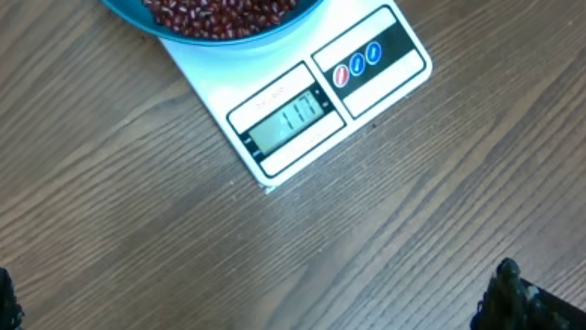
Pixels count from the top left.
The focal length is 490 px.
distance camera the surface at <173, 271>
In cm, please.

35.3 centimeters

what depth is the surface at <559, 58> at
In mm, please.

386 millimeters

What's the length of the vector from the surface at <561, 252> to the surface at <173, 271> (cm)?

28.7 centimeters

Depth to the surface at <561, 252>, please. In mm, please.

385 millimeters

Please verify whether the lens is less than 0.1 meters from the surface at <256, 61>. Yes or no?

no

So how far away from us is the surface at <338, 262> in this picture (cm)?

36.6 centimeters

